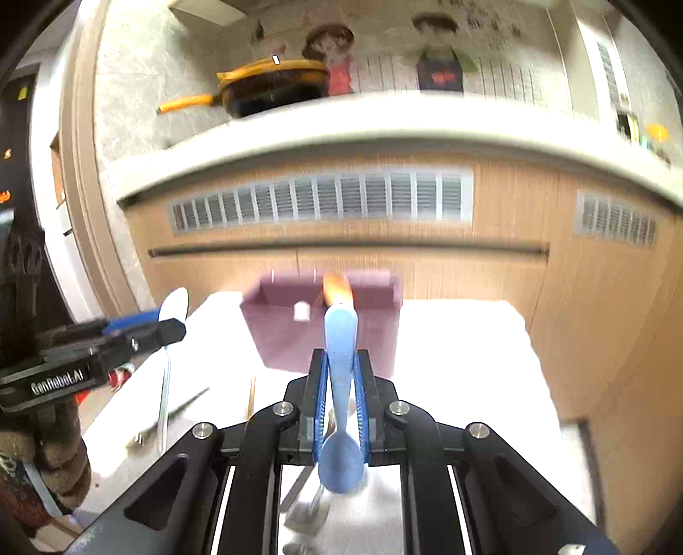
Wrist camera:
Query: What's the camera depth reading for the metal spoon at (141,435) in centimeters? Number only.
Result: 23.1
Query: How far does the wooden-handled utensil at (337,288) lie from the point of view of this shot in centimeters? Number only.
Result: 31.8
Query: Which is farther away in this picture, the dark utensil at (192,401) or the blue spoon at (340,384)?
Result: dark utensil
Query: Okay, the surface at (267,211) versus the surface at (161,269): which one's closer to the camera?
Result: surface at (267,211)
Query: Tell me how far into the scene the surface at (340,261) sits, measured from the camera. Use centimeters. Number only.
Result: 44.4
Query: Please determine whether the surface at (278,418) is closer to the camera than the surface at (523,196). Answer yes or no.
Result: Yes.
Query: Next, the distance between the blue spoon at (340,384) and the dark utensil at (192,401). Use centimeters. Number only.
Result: 27.9
